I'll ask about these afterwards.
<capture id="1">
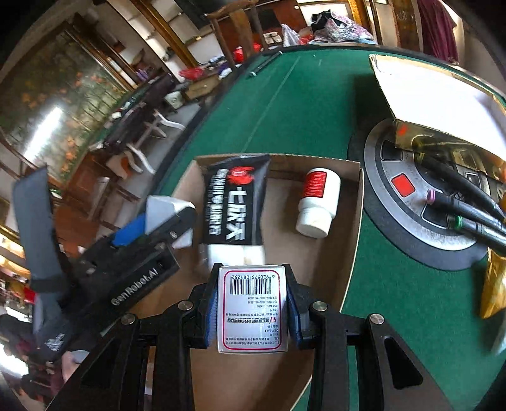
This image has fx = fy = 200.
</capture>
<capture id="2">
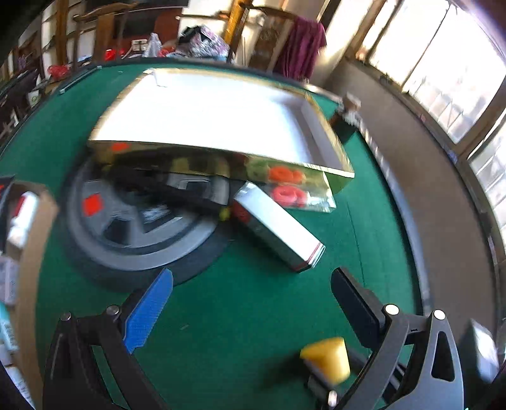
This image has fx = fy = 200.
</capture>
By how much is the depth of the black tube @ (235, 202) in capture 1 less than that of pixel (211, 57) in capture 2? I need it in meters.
1.084 m
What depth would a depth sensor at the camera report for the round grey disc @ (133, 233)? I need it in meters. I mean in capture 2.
around 0.156 m
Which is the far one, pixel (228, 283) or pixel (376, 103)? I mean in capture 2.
pixel (376, 103)
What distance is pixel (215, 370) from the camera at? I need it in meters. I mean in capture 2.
around 0.118 m
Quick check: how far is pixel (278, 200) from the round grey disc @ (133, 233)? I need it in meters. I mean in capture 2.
around 0.154 m
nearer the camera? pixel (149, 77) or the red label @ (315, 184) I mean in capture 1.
the red label @ (315, 184)
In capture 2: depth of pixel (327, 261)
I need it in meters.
around 0.201 m
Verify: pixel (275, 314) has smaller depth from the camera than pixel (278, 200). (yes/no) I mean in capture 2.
yes
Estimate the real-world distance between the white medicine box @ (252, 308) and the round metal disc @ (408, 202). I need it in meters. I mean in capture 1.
around 0.173 m
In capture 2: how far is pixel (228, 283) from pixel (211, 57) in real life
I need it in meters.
around 1.794 m
